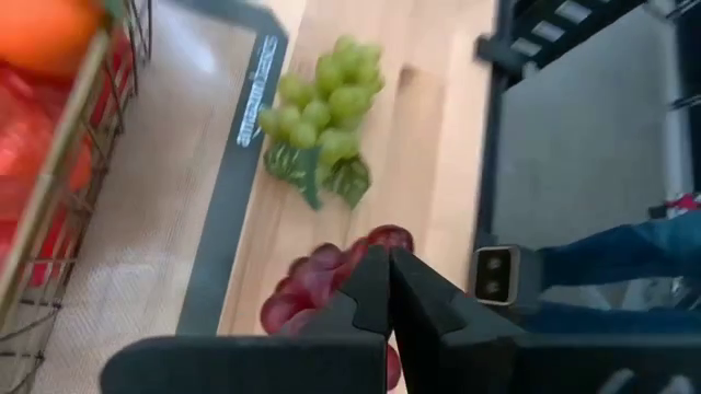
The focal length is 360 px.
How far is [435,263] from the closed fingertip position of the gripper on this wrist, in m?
0.192

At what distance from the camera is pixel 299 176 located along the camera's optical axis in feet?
0.696

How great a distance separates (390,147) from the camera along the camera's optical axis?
0.299m

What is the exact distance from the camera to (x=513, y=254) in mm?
258

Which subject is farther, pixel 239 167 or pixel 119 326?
pixel 239 167

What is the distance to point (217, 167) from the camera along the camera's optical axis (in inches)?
9.94

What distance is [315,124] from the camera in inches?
8.79

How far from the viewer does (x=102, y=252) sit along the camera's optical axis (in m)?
0.221

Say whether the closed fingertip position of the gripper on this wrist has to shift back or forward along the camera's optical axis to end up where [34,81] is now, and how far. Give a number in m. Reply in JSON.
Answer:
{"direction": "forward", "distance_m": 0.023}

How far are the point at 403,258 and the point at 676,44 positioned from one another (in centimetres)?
261.4

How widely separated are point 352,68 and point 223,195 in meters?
0.126

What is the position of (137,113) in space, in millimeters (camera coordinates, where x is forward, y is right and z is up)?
(243, -149, 60)

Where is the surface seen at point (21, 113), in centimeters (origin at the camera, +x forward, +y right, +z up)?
(12.5, -11.8, 3.1)

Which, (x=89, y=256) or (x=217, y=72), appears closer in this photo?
(x=89, y=256)

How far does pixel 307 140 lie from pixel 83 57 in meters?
0.110

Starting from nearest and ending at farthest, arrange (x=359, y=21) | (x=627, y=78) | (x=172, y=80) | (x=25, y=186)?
(x=25, y=186)
(x=172, y=80)
(x=359, y=21)
(x=627, y=78)

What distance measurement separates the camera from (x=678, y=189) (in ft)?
5.435

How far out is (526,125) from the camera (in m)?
1.474

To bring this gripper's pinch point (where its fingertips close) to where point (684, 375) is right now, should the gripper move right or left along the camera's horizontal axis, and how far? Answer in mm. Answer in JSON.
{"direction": "right", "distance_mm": 23}

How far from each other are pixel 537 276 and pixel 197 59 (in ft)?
0.973

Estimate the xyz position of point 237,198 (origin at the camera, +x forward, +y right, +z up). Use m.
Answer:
(0.252, -0.083, 0.001)

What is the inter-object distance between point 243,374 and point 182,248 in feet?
0.738

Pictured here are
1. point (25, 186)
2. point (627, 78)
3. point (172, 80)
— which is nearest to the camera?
point (25, 186)

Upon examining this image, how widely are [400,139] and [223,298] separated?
7.28 inches

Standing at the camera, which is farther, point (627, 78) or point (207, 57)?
point (627, 78)

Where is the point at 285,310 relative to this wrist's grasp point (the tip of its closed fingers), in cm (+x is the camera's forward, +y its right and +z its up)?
(3.0, -3.7, -2.4)

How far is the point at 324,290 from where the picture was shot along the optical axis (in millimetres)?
136
